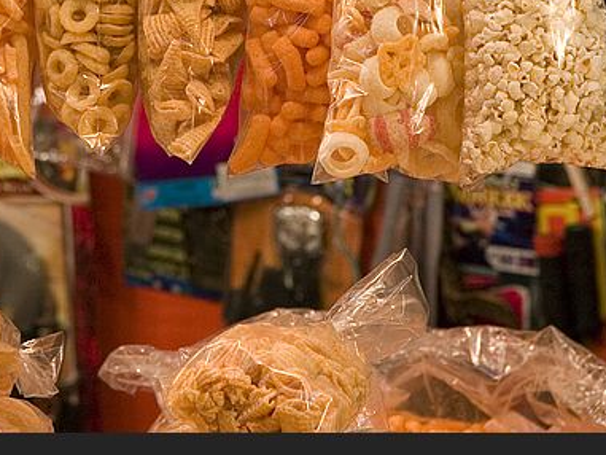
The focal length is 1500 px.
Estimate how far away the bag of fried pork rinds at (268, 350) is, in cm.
154.1
